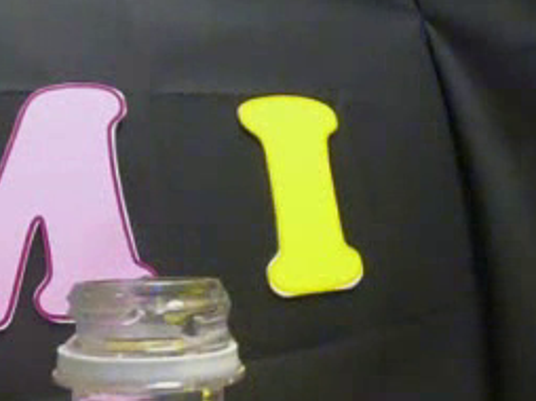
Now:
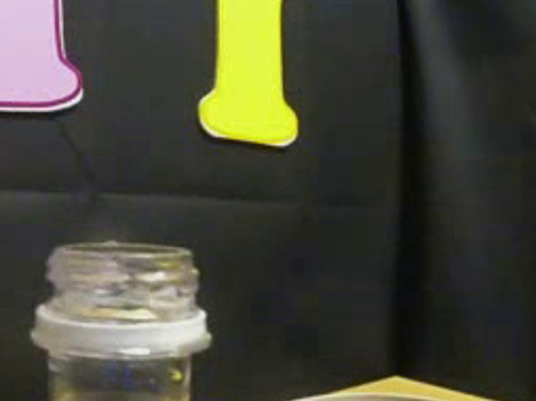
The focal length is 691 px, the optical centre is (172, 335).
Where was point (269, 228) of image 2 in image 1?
[352, 362]
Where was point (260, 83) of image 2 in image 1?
[321, 232]
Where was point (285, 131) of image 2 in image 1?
[352, 272]
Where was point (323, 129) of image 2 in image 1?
[390, 254]
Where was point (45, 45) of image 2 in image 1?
[119, 252]
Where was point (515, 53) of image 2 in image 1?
out of view
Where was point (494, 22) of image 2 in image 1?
out of view
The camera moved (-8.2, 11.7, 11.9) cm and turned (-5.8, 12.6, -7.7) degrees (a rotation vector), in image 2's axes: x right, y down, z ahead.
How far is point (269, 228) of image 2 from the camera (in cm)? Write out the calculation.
Same point in image 1: (352, 362)
Lens distortion: too large to triangulate
Estimated depth ≈ 83.6 cm
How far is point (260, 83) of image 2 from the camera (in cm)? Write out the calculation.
Same point in image 1: (321, 232)
Lens distortion: too large to triangulate
Estimated depth ≈ 80.3 cm
